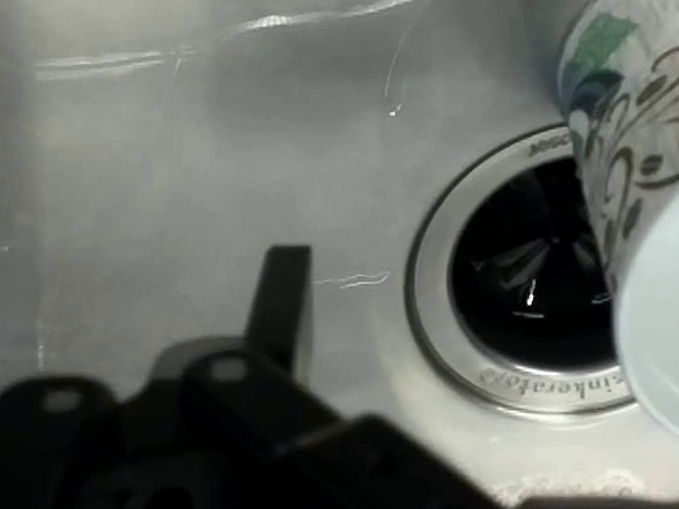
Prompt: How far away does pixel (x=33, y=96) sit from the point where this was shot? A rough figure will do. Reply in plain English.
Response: Pixel (x=33, y=96) sits about 272 mm away.

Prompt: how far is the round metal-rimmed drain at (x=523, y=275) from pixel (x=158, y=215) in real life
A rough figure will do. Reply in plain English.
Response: They're about 121 mm apart.

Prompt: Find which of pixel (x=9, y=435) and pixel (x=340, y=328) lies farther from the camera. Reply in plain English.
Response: Pixel (x=340, y=328) sits farther back.

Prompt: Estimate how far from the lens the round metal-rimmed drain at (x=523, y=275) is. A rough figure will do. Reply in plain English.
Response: It's roughly 319 mm from the lens.

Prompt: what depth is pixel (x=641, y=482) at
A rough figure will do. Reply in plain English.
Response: Somewhere near 362 mm.

